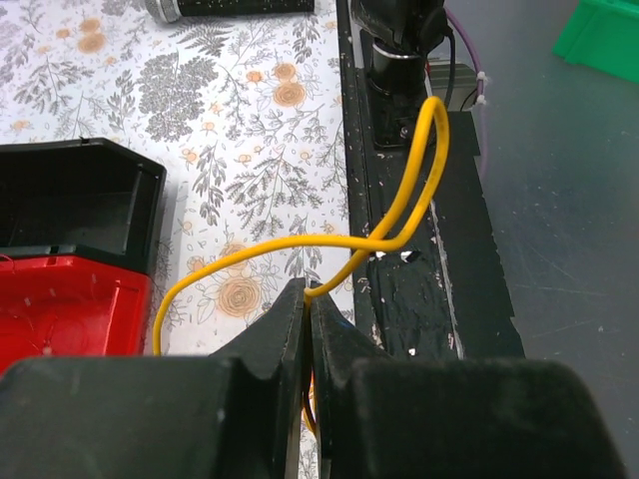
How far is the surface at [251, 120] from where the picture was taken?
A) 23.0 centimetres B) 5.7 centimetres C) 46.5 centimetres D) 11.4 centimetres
C
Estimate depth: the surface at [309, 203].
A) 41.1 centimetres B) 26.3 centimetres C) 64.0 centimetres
A
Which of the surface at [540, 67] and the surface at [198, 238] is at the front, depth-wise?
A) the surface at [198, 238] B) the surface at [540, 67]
A
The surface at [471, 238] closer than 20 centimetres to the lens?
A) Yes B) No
B
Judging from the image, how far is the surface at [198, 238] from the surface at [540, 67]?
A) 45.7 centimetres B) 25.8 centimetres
A
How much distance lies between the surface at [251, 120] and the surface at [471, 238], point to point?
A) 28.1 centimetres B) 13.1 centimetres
A
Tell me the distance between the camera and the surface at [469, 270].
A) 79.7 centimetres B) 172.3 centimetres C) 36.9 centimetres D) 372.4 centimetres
C
